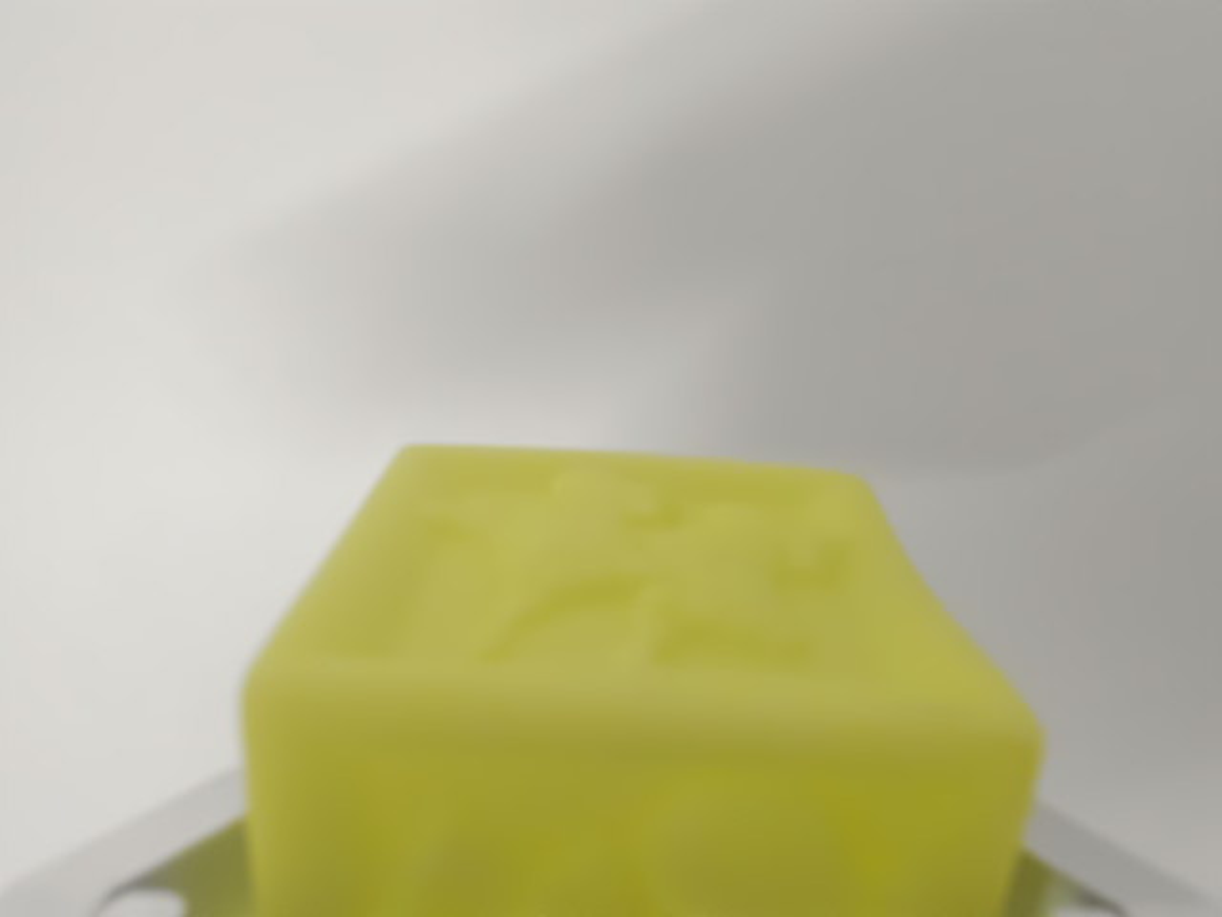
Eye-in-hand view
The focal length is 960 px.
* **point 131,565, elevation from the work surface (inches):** 0.0
